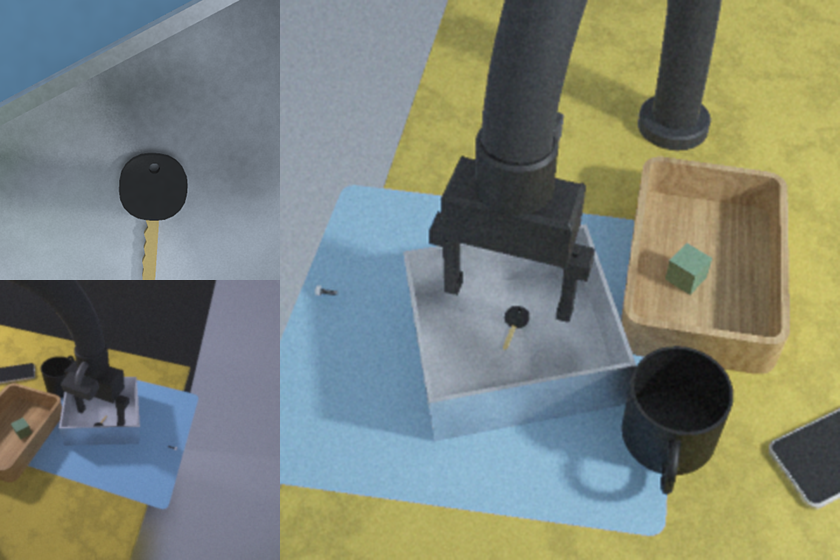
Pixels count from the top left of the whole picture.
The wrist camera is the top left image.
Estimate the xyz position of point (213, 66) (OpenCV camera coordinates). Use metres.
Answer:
(0.027, -0.027, 0.188)

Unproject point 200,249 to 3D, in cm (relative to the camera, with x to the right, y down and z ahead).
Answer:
(2.4, 4.3, 20.3)

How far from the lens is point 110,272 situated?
204mm

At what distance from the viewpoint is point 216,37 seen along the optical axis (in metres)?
0.186

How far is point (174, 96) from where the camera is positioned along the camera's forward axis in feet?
0.623

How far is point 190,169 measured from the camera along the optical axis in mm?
196

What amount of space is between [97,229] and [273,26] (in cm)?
10.0

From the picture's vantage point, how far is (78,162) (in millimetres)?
194

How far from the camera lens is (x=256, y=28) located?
0.610 ft

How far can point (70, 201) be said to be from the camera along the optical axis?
197 millimetres

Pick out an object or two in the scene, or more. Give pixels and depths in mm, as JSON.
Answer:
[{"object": "key", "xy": [153, 199], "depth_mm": 194}, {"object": "bin", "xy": [187, 98], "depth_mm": 190}]

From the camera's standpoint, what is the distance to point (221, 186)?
0.650 ft
